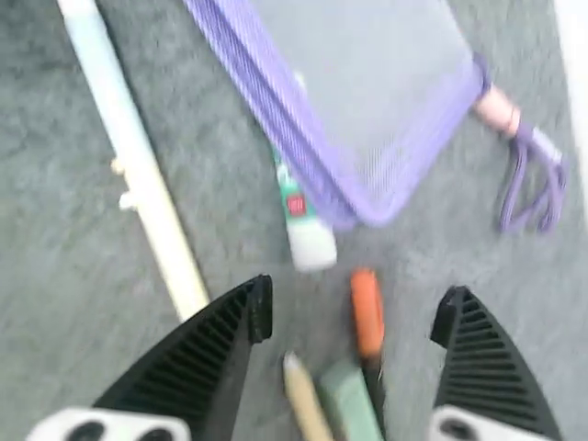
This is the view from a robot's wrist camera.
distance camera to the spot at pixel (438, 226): 256 millimetres
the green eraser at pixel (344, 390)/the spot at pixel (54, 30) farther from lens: The green eraser at pixel (344, 390)
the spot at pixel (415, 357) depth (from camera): 250 millimetres
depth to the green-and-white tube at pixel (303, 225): 193 millimetres
